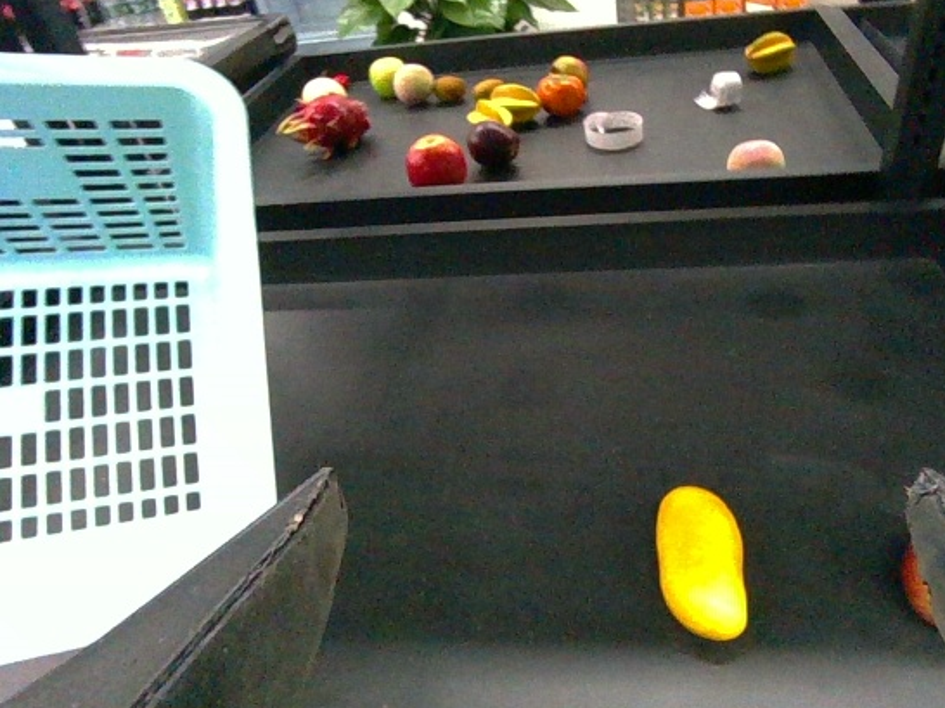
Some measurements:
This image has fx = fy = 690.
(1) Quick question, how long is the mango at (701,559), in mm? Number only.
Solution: 118
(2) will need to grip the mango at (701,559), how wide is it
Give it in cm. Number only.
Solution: 6.2
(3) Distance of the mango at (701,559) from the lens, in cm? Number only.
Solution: 49.5
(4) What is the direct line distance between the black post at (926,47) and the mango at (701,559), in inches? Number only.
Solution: 22.7
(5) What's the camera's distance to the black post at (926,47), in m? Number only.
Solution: 0.707
